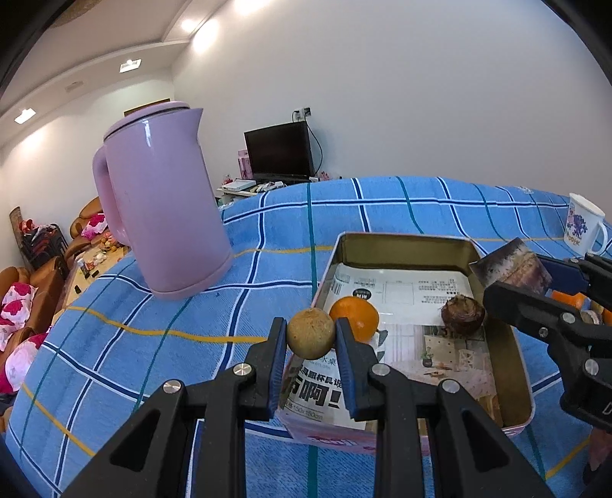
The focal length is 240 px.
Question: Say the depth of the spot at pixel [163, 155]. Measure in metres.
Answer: 0.192 m

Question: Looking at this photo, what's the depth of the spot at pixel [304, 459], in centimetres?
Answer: 10.7 cm

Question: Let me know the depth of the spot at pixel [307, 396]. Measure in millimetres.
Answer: 141 mm

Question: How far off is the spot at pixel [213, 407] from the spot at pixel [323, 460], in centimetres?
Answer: 9.8 cm

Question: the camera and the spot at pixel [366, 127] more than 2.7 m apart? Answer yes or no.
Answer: no

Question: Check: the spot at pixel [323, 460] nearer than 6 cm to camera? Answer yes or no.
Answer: no

